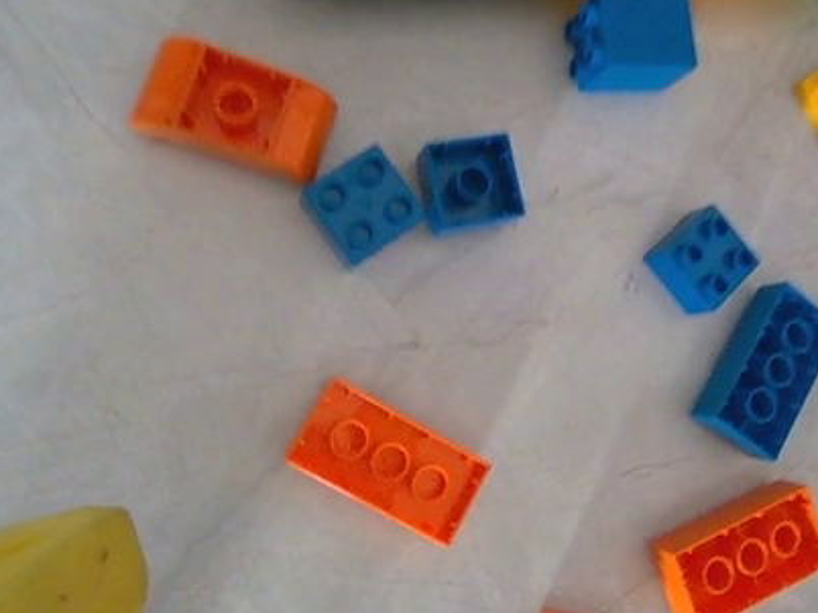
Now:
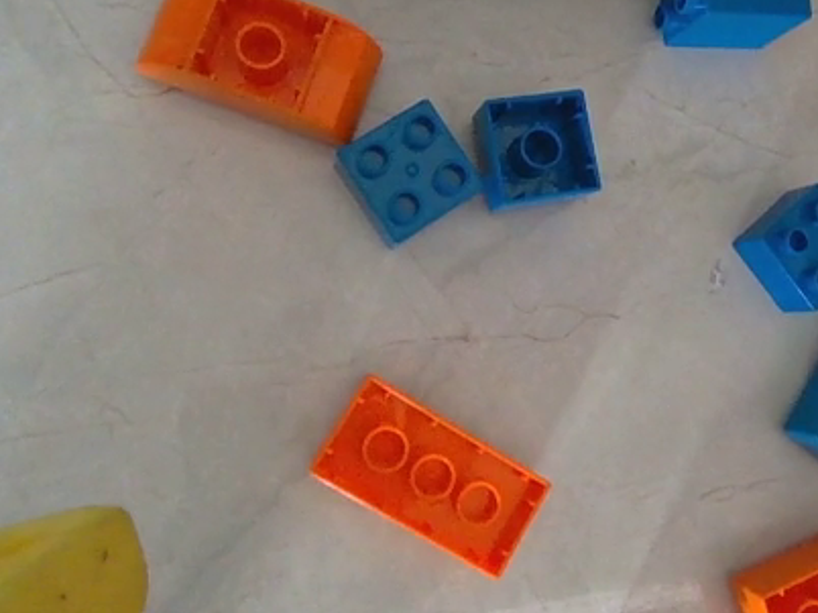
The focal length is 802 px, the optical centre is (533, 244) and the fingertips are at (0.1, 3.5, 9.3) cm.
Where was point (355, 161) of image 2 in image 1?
[317, 197]
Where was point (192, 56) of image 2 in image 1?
[177, 113]
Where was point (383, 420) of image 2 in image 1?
[347, 415]
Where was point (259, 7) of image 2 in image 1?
[233, 71]
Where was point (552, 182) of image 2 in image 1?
[485, 210]
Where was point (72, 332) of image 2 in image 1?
[78, 350]
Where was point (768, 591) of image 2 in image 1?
[679, 550]
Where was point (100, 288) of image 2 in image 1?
[102, 311]
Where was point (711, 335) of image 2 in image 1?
[626, 336]
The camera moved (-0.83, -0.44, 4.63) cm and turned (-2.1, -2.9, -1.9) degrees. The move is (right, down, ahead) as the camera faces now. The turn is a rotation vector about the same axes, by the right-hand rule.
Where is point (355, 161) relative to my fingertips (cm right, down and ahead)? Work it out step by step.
Match in image 1: (317, 197)
Lens distortion: small
With the camera's turn undone = (317, 197) rotated by (2.1, 2.9, 1.9) degrees = (362, 162)
Parallax in x = 362 - 355 = 7 px, too small to triangulate
Estimated depth ≈ 22.6 cm
Right of the camera = (x - centre x) · depth / focal length = (355 - 533) · 22.6 / 802 = -5.0 cm
Down from the camera = (y - centre y) · depth / focal length = (161 - 244) · 22.6 / 802 = -2.3 cm
From the fingertips = (right, down, depth) - fingertips = (-5.0, -2.3, 22.6) - (0.1, 3.5, 9.3) = (-5.1, -5.8, 13.3) cm
If I closed now, would that point be between the fingertips? no
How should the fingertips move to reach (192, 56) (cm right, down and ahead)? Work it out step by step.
Match in image 1: (177, 113)
Lens distortion: small
With the camera's turn undone = (177, 113) rotated by (2.1, 2.9, 1.9) degrees = (227, 75)
Parallax in x = 227 - 192 = 35 px
Pixels from centre = 227 - 533 = -306 px
Depth = (focal length · move right - pixels from centre · move ahead) / parallax = (802 · (-0.83) - (-306) · 4.63) / 35 = (-665.66 - (-1416.78)) / 35 = 751.12 / 35 = 21.5 cm
Right of the camera = (x - centre x) · depth / focal length = (192 - 533) · 21.5 / 802 = -9.1 cm
Down from the camera = (y - centre y) · depth / focal length = (56 - 244) · 21.5 / 802 = -5.0 cm
From the fingertips = (right, down, depth) - fingertips = (-9.1, -5.0, 21.5) - (0.1, 3.5, 9.3) = (-9.2, -8.5, 12.2) cm
If I closed now, would that point be between the fingertips? no
